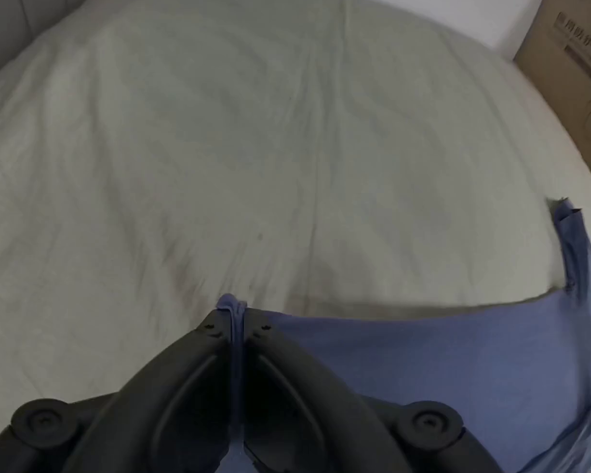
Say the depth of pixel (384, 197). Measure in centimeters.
23.2 cm.
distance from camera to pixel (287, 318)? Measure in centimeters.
16.9 cm.
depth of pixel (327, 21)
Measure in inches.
15.6 in.
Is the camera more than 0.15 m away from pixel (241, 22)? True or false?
True.
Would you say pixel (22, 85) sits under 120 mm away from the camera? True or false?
False.
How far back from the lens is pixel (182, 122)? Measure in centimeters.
22.1 cm.
